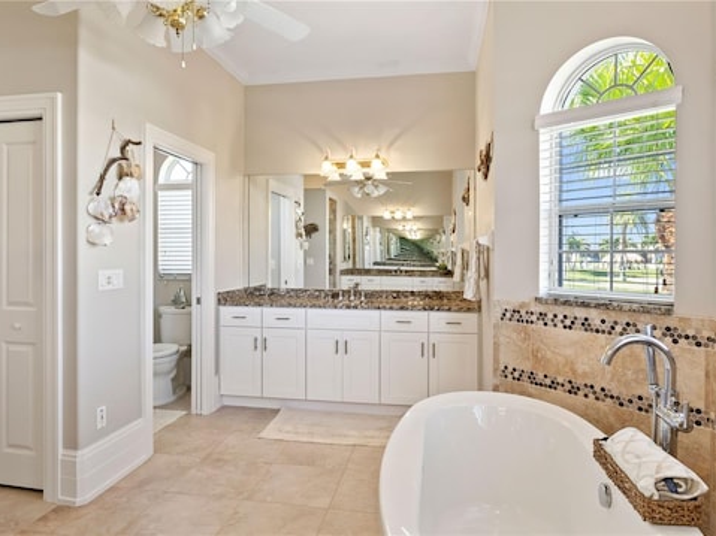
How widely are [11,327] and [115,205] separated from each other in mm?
835

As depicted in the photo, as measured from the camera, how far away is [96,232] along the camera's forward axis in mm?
2302

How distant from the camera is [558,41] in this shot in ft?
7.78

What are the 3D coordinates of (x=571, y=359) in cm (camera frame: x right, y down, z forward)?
(105, 45, 229)

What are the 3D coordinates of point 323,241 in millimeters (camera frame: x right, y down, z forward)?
(-318, -245, 4160)

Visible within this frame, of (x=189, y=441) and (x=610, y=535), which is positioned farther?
(x=189, y=441)

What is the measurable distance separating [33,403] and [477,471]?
2.26m

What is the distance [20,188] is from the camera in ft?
7.59

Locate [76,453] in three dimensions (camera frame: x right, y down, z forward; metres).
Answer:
(-1.40, 0.92, 2.24)

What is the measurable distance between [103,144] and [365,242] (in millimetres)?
2270

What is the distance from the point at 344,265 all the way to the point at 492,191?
1.77 metres

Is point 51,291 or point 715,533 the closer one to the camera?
point 715,533

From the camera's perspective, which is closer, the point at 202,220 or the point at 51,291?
the point at 51,291

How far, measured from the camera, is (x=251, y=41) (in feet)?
11.0

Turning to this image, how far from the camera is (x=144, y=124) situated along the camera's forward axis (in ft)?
8.82

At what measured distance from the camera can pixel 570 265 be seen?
2469 mm

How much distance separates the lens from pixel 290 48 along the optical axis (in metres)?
3.49

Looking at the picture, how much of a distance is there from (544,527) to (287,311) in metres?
2.30

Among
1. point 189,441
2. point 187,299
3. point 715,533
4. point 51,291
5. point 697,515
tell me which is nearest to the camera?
point 697,515

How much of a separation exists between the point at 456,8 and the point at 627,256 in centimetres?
187

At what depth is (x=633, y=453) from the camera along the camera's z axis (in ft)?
5.07

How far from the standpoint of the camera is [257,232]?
4.16 m

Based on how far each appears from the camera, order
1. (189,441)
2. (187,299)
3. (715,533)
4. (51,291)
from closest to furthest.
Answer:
(715,533) < (51,291) < (189,441) < (187,299)
